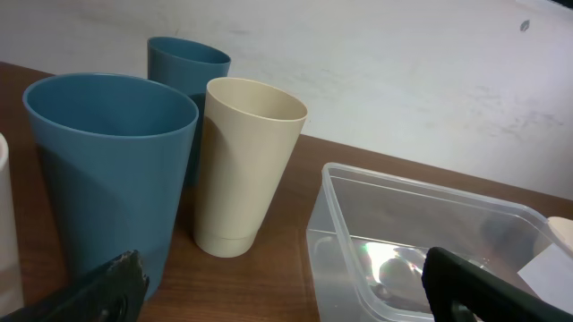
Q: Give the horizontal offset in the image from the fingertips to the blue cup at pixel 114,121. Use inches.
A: 5.0in to the left.
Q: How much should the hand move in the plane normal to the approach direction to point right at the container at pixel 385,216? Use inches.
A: 5.0in to the right and 6.1in down.
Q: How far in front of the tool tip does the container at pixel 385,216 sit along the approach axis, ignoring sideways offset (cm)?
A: About 23.5cm.
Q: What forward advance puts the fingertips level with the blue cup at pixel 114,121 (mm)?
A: About 133mm.
